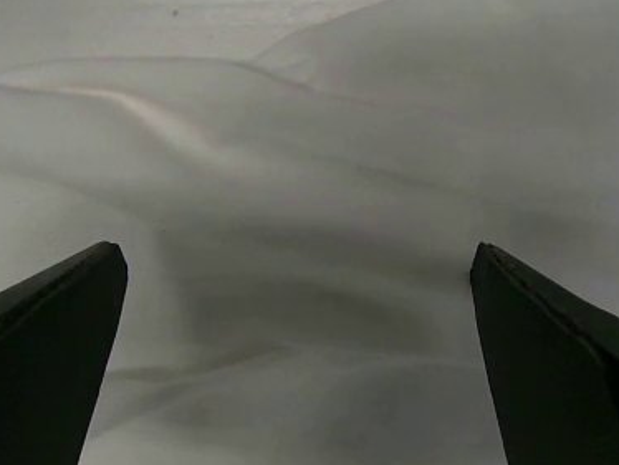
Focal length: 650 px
[request] the depth at the point at (20, 419)?
A) 10.2 centimeters
B) 5.5 centimeters
[reply] A
[request] Camera-wise, the point at (547, 412) or the point at (295, 85), which is closer?
A) the point at (295, 85)
B) the point at (547, 412)
[reply] B
[request] How far does the camera sit from the point at (485, 242)?
A) 3.5 centimeters
B) 15.3 centimeters
C) 1.7 centimeters
D) 7.3 centimeters
[reply] B
[request] Depth of the point at (305, 182) from the viewer?
A) 36.8 centimeters
B) 16.9 centimeters
C) 3.6 centimeters
D) 7.7 centimeters
[reply] B
